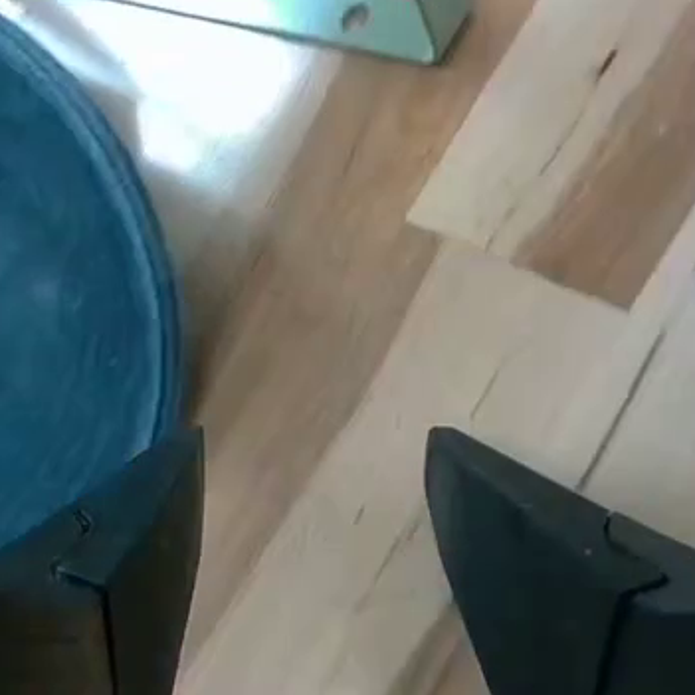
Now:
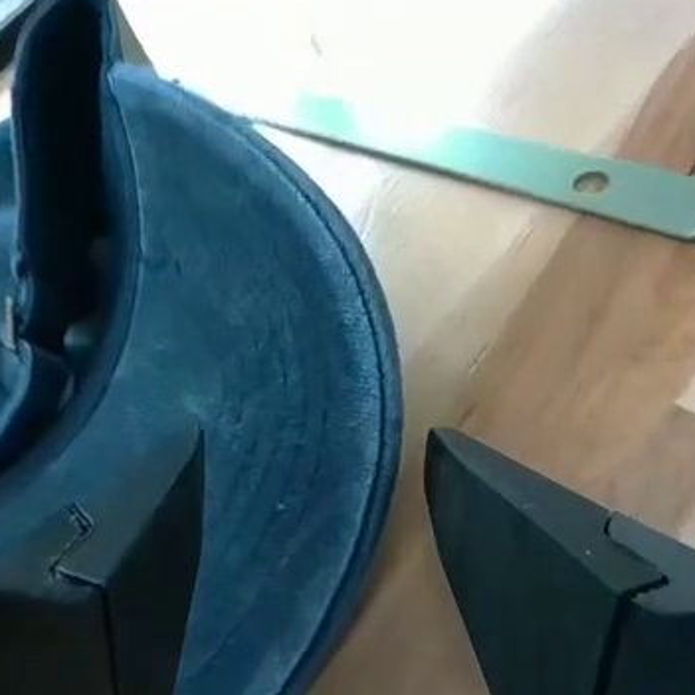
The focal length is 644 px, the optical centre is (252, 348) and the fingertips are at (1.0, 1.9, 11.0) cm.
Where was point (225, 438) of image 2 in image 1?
[70, 313]
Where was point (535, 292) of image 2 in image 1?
[310, 136]
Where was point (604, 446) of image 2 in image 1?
[353, 267]
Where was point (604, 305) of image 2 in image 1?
[361, 139]
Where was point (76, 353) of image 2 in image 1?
out of view
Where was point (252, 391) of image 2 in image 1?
[81, 275]
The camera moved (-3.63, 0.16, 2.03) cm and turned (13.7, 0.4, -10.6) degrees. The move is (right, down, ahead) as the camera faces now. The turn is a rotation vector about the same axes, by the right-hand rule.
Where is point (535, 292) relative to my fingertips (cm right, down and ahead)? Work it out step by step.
In image 1: (310, 136)
Lens distortion: small
Without the rotation = (310, 136) rotated by (-13.7, -0.4, 10.6) degrees = (325, 309)
Parallax in x = 325 - 535 = -210 px
Pixels from centre = 325 - 252 = 73 px
Depth = (focal length · move right - pixels from centre · move ahead) / parallax = (644 · (-3.63) - 73 · 2.03) / (-210) = (-2337.72 - 148.19) / (-210) = -2485.91 / (-210) = 11.8 cm
Right of the camera = (x - centre x) · depth / focal length = (535 - 252) · 11.8 / 644 = 5.2 cm
Down from the camera = (y - centre y) · depth / focal length = (292 - 348) · 11.8 / 644 = -1.0 cm
Offset = (right, down, depth) - fingertips = (5.2, -1.0, 11.8) - (1.0, 1.9, 11.0) = (4.2, -2.9, 0.8) cm
Between the fingers? no
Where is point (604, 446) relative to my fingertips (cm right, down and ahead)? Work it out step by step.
In image 1: (353, 267)
Lens distortion: small
Without the rotation = (353, 267) rotated by (-13.7, -0.4, 10.6) degrees = (348, 440)
Parallax in x = 348 - 604 = -256 px
Pixels from centre = 348 - 252 = 96 px
Depth = (focal length · move right - pixels from centre · move ahead) / parallax = (644 · (-3.63) - 96 · 2.03) / (-256) = (-2337.72 - 194.88) / (-256) = -2532.6 / (-256) = 9.9 cm
Right of the camera = (x - centre x) · depth / focal length = (604 - 252) · 9.9 / 644 = 5.4 cm
Down from the camera = (y - centre y) · depth / focal length = (446 - 348) · 9.9 / 644 = 1.5 cm
Offset = (right, down, depth) - fingertips = (5.4, 1.5, 9.9) - (1.0, 1.9, 11.0) = (4.4, -0.4, -1.1) cm
Between the fingers? maybe
